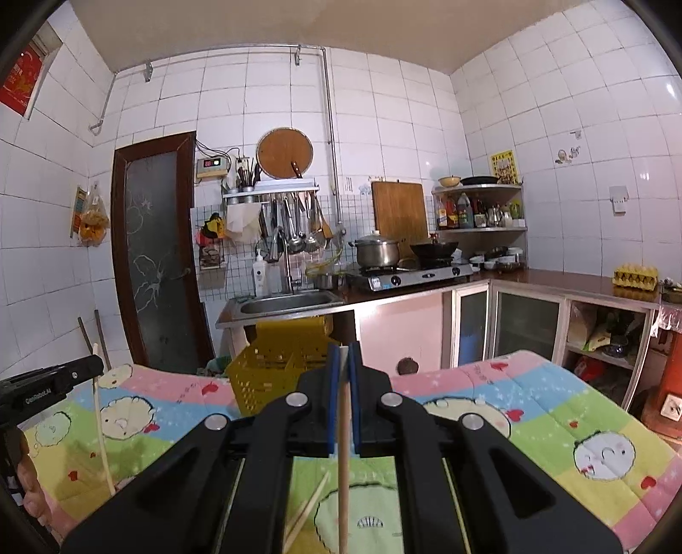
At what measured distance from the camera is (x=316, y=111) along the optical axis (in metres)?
1.607

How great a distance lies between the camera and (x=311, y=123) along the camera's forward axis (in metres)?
1.608

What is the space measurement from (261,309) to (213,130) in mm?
1238

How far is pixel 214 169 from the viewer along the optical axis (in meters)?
1.402

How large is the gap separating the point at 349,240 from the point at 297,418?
5.474 ft

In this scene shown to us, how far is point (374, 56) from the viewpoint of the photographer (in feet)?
5.573

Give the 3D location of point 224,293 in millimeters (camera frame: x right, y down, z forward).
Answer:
(-733, 104, 1539)

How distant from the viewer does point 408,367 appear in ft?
4.565

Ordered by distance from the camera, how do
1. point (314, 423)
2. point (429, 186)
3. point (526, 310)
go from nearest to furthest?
point (314, 423), point (526, 310), point (429, 186)

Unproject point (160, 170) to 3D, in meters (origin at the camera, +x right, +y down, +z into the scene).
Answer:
(-1.192, -0.710, 1.333)

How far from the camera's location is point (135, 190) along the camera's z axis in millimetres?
1287

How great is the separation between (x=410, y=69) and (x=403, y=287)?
2063 mm

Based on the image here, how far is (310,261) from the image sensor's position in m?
1.647

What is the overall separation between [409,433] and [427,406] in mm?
361

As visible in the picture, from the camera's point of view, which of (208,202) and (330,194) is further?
(330,194)

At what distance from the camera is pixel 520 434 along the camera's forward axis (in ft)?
0.799

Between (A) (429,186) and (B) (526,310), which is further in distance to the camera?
(A) (429,186)

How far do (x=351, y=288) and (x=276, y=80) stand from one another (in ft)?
5.220

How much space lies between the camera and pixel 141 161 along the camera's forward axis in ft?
4.181

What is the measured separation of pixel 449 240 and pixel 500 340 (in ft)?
2.992

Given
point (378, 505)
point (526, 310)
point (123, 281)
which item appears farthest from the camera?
point (123, 281)

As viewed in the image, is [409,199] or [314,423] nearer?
[314,423]

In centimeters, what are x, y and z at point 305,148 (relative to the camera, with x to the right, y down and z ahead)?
(-23.7, -85.6, 159.4)
